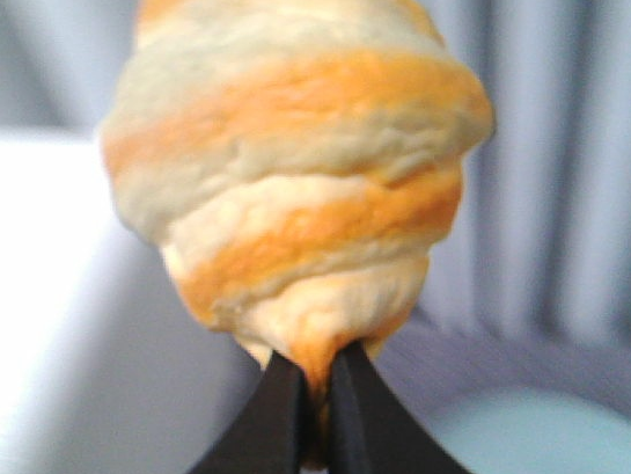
Operator: Tell me the distance between the camera and the point at x=161, y=12. Answer in cm. Return JSON.
Robot: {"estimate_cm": 11.3}
Operator: The point at x=351, y=48 further away than the point at x=528, y=135? Return JSON.
Robot: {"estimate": false}
Operator: Please tell me the depth of the point at x=144, y=226 as seen from the camera. Answer in cm. Return JSON.
Robot: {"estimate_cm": 10.5}
Operator: How much distance separates the camera from the point at x=475, y=115, in cm? Return JSON.
Robot: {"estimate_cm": 11.1}
Operator: Compute the depth of the point at x=334, y=23 in camera coordinates. Answer in cm. Return JSON.
Robot: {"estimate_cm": 10.2}
Operator: I want to know how far the point at x=357, y=172 is from the camera. Answer in cm. Return JSON.
Robot: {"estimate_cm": 9.9}
Operator: What distance is there between the point at x=161, y=12 and the point at x=475, y=115, in cm? Return JSON.
Robot: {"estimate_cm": 6.5}
